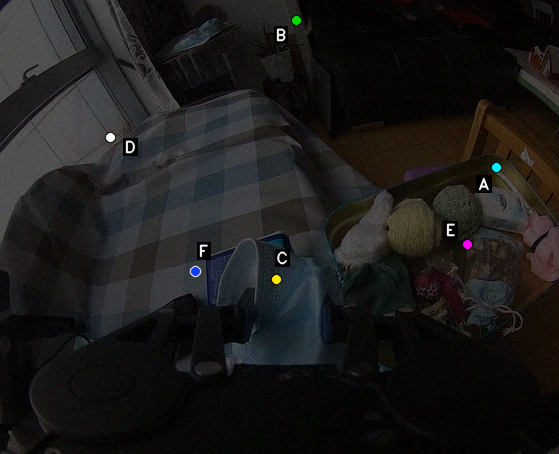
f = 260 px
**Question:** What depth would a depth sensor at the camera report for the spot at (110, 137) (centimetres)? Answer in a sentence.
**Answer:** In camera coordinates, the spot at (110, 137) has a depth of 120.3 cm.

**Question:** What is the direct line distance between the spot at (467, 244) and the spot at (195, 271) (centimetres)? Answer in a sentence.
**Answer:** The straight-line distance between the spot at (467, 244) and the spot at (195, 271) is 35.2 cm.

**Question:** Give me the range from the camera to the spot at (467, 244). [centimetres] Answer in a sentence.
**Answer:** Measured from the camera, the spot at (467, 244) is 24.7 cm away.

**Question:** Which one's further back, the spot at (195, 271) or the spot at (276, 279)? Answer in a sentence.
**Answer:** As for the spot at (195, 271) and the spot at (276, 279), the farther away is the spot at (195, 271).

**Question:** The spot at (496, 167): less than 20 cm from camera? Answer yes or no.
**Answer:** no

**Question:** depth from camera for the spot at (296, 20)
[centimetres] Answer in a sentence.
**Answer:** From where the picture was taken, the spot at (296, 20) is about 87.4 cm away.

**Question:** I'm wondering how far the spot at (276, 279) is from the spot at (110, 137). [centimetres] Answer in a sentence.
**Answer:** Taking depth into account, the spot at (110, 137) and the spot at (276, 279) are 159.8 cm apart.

